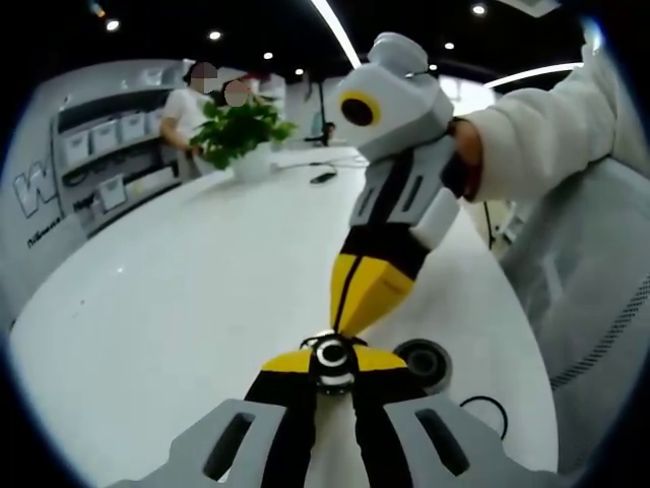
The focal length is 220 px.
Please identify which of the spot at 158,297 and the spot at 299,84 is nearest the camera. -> spot at 158,297
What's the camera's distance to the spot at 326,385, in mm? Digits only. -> 108
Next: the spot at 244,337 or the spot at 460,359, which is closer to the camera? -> spot at 460,359
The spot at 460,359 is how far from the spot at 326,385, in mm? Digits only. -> 98
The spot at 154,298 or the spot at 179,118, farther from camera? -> spot at 179,118
